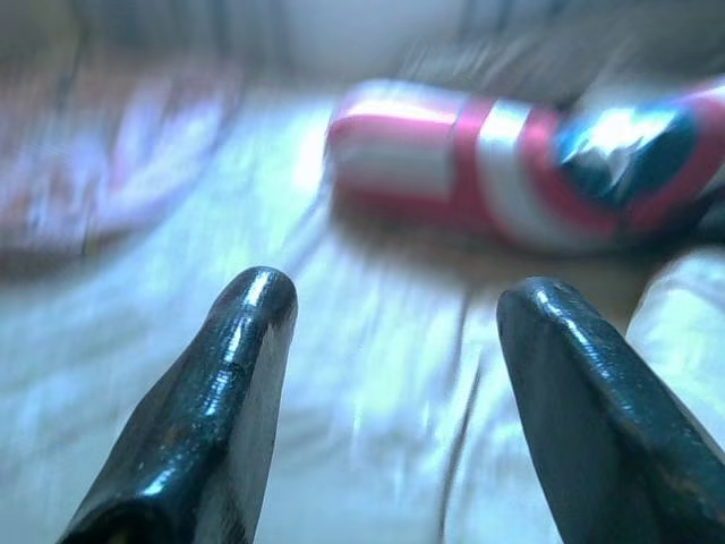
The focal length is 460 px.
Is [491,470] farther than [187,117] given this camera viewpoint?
No

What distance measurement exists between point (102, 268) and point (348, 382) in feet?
1.37

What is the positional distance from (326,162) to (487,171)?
286 mm

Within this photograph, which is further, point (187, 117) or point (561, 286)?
point (187, 117)

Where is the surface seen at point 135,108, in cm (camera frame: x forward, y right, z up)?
(106.0, -54.1, 38.0)

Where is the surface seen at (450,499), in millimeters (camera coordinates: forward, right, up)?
(440, 80, -221)

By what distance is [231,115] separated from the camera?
1163mm

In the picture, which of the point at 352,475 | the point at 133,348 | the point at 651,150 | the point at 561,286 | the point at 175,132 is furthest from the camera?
the point at 175,132

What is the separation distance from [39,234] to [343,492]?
22.53 inches

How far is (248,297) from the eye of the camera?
0.279ft

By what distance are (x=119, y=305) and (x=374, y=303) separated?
0.35 metres

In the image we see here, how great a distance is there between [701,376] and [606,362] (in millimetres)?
498

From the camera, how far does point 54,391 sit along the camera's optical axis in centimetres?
50.6

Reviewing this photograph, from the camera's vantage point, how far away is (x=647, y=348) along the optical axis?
528 mm

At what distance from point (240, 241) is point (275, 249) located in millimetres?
62

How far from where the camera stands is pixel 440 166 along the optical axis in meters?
0.70

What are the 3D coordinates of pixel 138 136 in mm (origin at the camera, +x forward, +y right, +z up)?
(951, -478, 282)

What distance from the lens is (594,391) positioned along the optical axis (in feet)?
0.21

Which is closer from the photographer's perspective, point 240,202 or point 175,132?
point 240,202

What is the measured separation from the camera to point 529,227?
694 mm

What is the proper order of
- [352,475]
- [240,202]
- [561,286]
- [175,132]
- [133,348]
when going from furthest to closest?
[175,132]
[240,202]
[133,348]
[352,475]
[561,286]

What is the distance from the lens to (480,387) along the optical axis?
1.810ft

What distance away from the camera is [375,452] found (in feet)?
1.55
